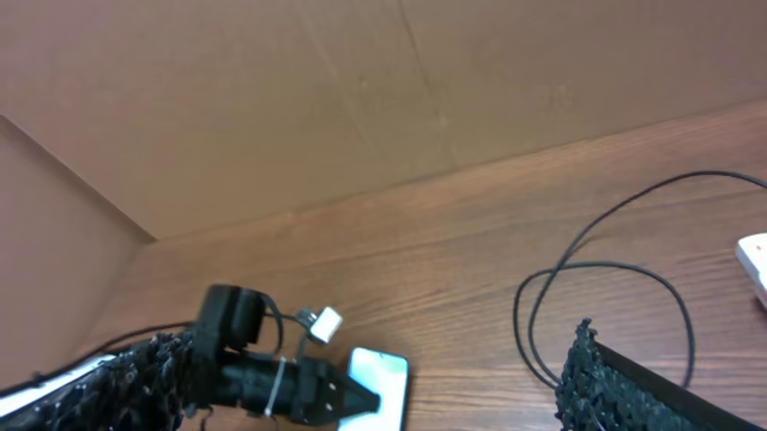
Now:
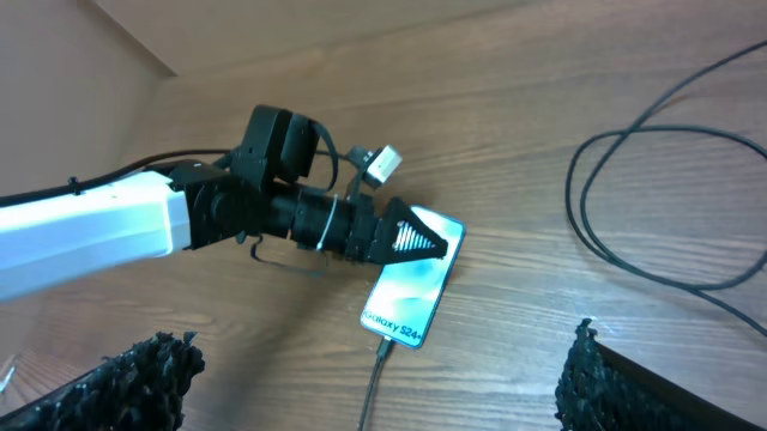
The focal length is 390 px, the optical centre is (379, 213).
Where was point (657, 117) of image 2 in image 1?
[575, 256]
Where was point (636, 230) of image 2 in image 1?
hidden
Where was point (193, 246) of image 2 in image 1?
moved
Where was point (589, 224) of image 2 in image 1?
[539, 356]
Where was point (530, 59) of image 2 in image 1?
[468, 213]
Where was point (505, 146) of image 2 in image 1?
[457, 290]
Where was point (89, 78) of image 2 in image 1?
[72, 251]
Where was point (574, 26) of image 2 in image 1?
[498, 186]
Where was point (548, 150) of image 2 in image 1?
[494, 290]
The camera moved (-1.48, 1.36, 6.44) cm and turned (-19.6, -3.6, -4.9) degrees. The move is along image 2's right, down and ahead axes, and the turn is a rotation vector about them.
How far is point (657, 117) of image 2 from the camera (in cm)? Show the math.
In image 1: (575, 256)
Lens distortion: small
With the camera's turn undone = (575, 256) rotated by (19.6, 3.6, 4.9) degrees = (611, 139)
Disparity in x = 611 − 657 = -46 px
Pixels from centre = 611 − 379 = 232 px
Depth = (focal length × move right − pixels from centre × move ahead) / disparity = (390 × (-1.48) − 232 × 6.44) / (-46) = (-577.2 − 1494.08) / (-46) = -2071.28 / (-46) = 45.0 cm
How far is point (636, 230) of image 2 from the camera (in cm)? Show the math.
In image 1: hidden, so can't triangulate
Depth by eye ≈ 40.1 cm
